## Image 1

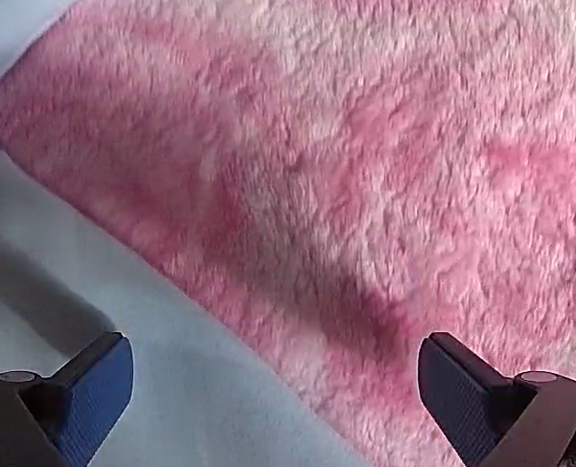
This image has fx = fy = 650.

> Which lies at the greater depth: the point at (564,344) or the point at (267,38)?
point at (267,38)
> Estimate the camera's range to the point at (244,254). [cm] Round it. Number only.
17
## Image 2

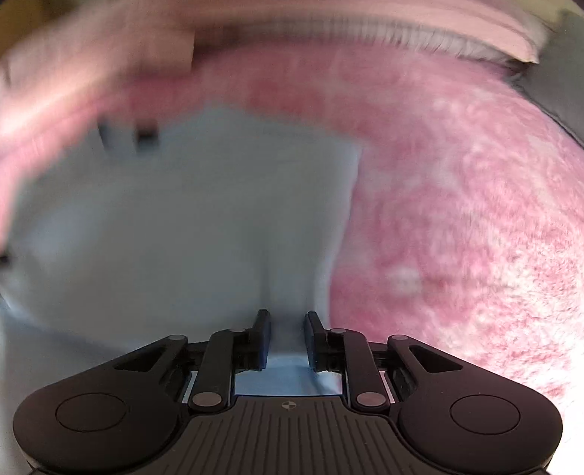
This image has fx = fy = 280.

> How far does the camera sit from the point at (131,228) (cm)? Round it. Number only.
19
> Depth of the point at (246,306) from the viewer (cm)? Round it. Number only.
16
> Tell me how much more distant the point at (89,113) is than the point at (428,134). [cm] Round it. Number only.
7
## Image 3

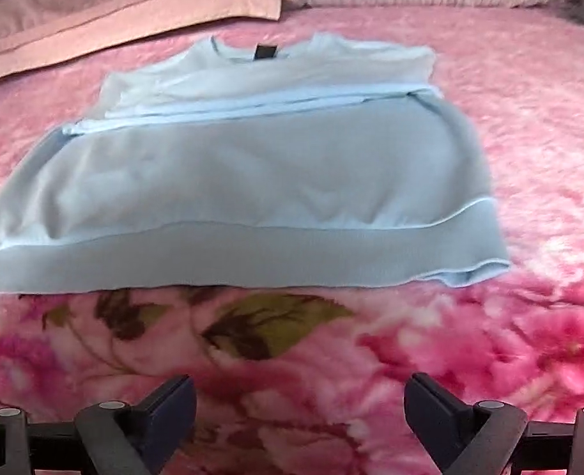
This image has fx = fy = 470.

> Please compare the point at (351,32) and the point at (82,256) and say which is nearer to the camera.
point at (82,256)
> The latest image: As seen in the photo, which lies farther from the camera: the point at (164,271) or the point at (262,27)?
point at (262,27)
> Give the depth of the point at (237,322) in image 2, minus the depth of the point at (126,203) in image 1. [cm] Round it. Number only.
-2
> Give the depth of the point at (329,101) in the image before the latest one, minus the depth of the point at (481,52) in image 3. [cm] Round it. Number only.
-32
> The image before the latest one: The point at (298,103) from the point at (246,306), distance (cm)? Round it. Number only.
26
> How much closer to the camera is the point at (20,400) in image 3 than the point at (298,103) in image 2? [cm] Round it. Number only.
6
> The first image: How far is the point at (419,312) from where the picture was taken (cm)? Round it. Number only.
17
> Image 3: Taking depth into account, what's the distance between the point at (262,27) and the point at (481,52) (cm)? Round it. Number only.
39
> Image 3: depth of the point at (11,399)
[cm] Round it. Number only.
25
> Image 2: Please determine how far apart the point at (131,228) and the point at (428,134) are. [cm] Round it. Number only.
32
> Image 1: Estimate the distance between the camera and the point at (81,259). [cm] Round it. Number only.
17
